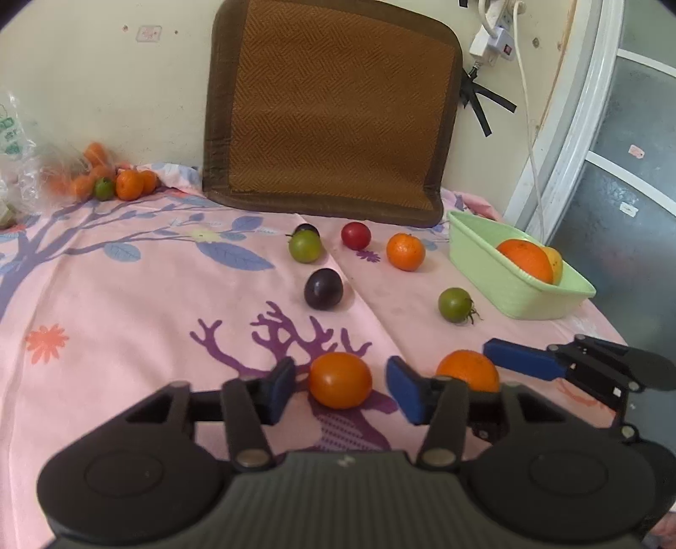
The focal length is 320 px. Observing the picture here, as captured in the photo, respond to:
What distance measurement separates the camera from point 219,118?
0.344 m

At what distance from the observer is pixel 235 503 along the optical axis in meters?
0.045

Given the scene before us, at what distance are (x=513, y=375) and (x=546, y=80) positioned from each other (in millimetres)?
651

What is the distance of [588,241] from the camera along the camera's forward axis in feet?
1.571

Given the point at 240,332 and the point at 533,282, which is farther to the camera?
the point at 533,282

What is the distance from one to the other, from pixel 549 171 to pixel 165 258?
717 millimetres

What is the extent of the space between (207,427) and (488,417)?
111 mm

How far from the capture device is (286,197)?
1.244ft

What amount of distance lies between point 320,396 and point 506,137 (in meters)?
0.628

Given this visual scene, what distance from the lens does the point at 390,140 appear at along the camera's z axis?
43.5cm

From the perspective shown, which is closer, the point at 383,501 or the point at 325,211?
the point at 383,501

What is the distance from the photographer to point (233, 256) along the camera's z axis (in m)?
0.243

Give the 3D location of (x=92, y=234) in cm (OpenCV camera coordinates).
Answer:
(-22.7, -5.0, 21.1)

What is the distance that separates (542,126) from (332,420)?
2.366ft

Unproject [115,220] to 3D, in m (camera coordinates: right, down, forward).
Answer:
(-0.226, -0.069, 0.243)

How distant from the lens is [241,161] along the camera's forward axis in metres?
0.388

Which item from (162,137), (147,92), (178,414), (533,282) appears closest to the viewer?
(178,414)

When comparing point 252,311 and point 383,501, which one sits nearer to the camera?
point 383,501

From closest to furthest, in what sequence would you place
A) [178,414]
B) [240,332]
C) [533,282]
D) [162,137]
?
[178,414], [240,332], [533,282], [162,137]

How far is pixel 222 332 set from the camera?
0.174 meters

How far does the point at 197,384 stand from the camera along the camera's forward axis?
14.0 centimetres

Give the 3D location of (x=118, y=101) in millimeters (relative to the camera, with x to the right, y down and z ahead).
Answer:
(-298, -248, 274)

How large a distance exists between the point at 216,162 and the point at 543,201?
2.078 feet
